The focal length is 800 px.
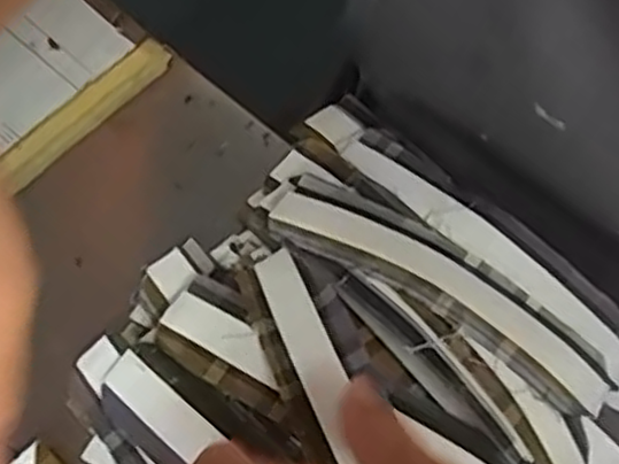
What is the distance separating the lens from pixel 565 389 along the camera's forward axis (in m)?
0.274

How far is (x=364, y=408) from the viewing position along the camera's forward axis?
241mm

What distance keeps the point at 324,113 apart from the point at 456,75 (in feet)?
0.260

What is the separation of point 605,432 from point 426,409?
0.236ft

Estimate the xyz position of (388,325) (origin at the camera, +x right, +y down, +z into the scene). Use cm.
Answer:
(2.7, 3.2, 27.6)

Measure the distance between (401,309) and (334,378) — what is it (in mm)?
33

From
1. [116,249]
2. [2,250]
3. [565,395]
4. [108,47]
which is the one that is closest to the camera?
[2,250]

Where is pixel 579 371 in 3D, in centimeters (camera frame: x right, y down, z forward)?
(9.7, 5.0, 28.0)

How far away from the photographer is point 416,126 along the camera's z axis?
0.344 metres

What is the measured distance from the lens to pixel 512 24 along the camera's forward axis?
0.853 feet

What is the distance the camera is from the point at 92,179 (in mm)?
340

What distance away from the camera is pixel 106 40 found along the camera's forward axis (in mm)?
368

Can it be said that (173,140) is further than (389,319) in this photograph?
Yes

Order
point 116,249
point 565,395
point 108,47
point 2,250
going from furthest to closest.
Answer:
1. point 108,47
2. point 116,249
3. point 565,395
4. point 2,250

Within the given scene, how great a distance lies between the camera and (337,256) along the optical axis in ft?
0.959

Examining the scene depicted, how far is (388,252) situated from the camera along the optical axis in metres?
0.288

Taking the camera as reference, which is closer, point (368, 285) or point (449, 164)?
point (368, 285)

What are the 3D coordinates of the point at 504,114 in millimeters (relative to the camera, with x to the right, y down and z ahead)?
(69, -42, 279)

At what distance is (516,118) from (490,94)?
0.013 m

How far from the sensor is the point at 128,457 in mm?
290

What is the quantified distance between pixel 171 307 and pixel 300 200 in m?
0.062

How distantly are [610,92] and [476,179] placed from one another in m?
0.102

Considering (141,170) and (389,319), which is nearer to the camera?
(389,319)
